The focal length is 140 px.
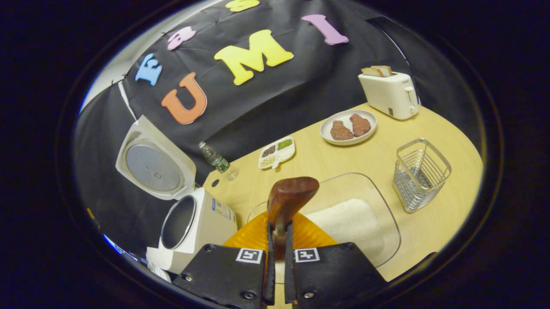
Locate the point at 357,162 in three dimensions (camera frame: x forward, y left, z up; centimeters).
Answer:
(30.8, -20.6, -1.3)

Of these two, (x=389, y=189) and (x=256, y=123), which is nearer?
(x=389, y=189)

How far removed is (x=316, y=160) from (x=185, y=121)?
75.5 centimetres

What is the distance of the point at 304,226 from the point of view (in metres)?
0.100

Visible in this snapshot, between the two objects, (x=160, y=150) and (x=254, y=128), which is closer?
(x=160, y=150)

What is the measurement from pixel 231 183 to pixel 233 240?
503mm

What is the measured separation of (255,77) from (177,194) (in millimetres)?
658

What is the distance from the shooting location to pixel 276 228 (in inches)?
3.92

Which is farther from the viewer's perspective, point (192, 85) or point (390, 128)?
point (192, 85)

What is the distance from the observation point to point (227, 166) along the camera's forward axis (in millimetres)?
539

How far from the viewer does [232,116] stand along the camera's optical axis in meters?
0.681

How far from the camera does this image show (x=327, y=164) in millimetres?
363

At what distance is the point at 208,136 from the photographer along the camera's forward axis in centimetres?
73.3

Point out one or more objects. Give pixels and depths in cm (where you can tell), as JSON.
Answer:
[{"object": "glass dish", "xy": [378, 189]}, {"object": "wooden spoon", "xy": [292, 195], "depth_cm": 7.5}, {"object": "wooden table", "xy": [429, 124]}, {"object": "toaster", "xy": [389, 94]}, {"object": "open cooker", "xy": [189, 223]}, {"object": "wire chopstick holder", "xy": [421, 174]}]

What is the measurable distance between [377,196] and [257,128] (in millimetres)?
642

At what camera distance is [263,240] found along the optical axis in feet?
0.269

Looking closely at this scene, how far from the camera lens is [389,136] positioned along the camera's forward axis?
0.967 ft

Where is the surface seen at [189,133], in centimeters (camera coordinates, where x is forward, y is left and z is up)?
(71.4, 52.3, 16.7)
